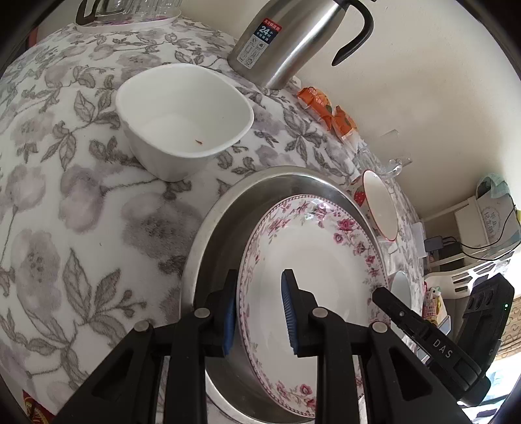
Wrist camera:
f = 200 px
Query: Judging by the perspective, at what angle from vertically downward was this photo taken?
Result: 38 degrees
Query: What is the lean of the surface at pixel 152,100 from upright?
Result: 6 degrees
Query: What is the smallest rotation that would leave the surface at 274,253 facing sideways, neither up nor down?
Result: 75 degrees
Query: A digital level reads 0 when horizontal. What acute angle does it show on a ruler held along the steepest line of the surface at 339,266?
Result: 15 degrees
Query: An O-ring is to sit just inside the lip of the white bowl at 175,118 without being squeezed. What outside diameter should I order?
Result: 0.106 metres
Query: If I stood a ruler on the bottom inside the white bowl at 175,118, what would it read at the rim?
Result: 0.060 metres
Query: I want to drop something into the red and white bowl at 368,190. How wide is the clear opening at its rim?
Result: 0.108 metres
